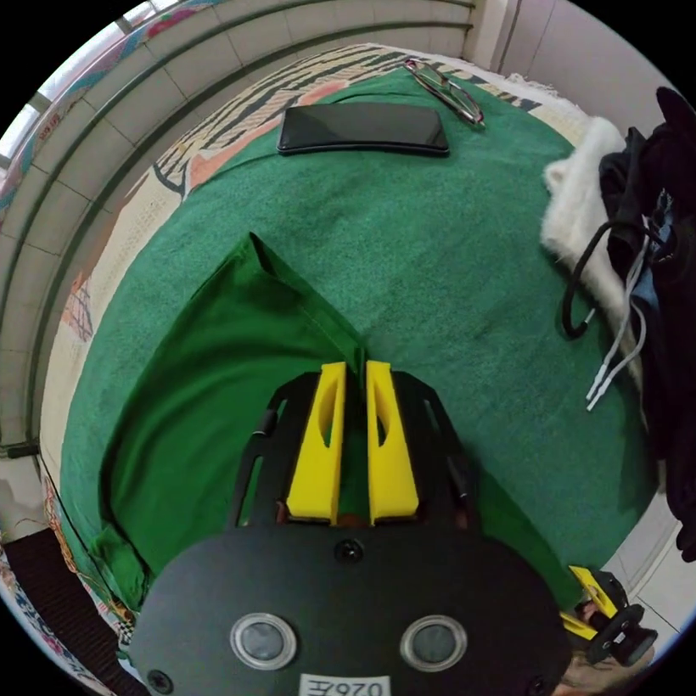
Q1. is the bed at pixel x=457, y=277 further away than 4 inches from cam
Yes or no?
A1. Yes

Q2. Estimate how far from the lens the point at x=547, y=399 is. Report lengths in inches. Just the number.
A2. 7.1

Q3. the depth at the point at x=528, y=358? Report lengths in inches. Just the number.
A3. 7.4

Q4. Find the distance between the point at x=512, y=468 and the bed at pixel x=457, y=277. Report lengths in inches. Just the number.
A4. 7.6

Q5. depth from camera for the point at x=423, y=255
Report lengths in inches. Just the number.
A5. 8.4

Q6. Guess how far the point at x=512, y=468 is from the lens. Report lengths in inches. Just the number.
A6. 6.9

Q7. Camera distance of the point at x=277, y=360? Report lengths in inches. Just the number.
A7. 8.5

